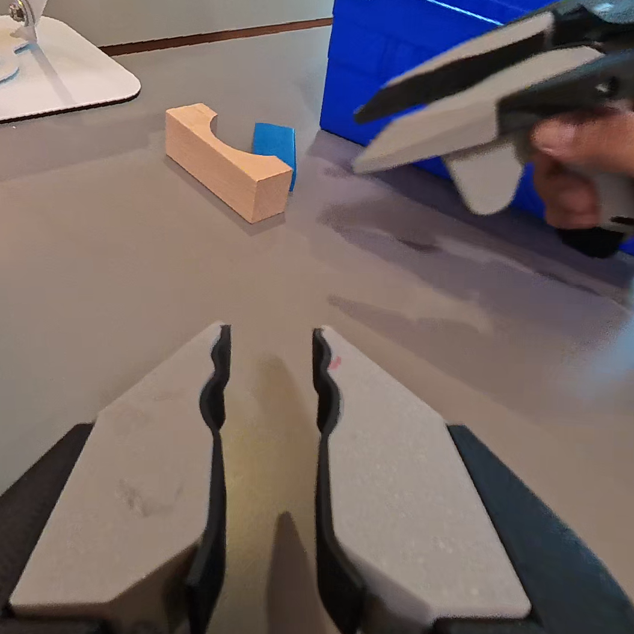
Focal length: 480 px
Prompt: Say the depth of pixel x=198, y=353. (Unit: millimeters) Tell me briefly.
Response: Pixel x=198, y=353 sits 114 millimeters from the camera.

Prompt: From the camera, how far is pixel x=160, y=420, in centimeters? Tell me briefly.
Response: The distance from the camera to pixel x=160, y=420 is 9.1 centimeters.

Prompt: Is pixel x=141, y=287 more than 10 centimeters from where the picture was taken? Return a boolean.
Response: True

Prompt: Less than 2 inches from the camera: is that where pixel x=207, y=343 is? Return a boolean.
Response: False

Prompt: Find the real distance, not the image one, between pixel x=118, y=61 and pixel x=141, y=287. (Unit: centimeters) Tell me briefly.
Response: The straight-line distance between pixel x=118, y=61 and pixel x=141, y=287 is 28.2 centimeters.

